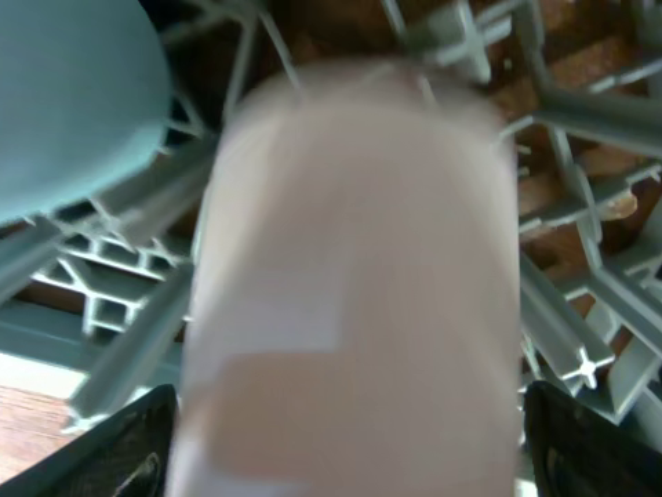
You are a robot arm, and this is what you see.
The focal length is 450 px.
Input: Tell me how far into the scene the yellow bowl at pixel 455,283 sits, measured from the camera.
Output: I can't spot any yellow bowl.
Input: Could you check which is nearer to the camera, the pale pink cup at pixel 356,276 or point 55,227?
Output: the pale pink cup at pixel 356,276
